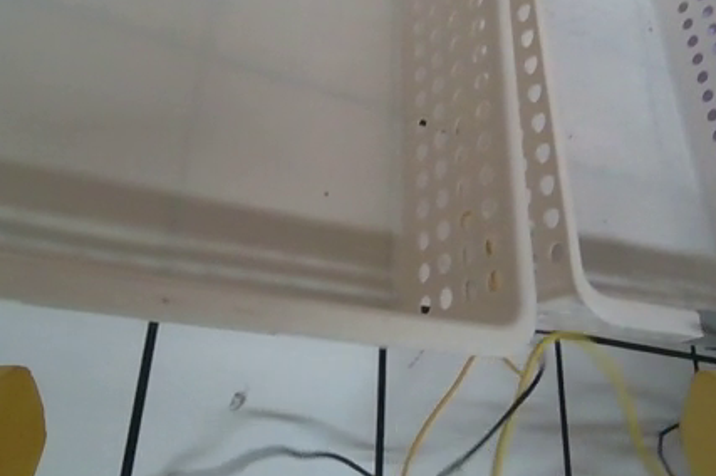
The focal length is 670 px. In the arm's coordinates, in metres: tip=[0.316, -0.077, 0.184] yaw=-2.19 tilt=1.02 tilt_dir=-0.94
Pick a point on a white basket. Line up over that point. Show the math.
White basket: pixel (166, 51)
Where the gripper would land: (134, 461)
Gap right in the picture ~ -0.012 m, after correcting for the viewing angle (in raw pixels, the point is right of the landing spot)
Gap up in the picture ~ 0.169 m
Picture right, in the arm's axes = (cos(yaw), sin(yaw)) = (cos(-2.19), sin(-2.19)) = (-0.580, -0.814)
Picture up, in the arm's axes = (-sin(yaw), cos(yaw)) = (0.814, -0.580)
Move = gap right * picture right + gap up * picture up = -0.012 * (-0.580, -0.814) + 0.169 * (0.814, -0.580) = (0.145, -0.088) m
Target = tip + move = (0.316, -0.077) + (0.145, -0.088) = (0.461, -0.165) m
Length of the move = sqrt(0.145**2 + (-0.088)**2) = 0.170 m
Already lined up (within 0.02 m)? 0.170 >= 0.02, so no
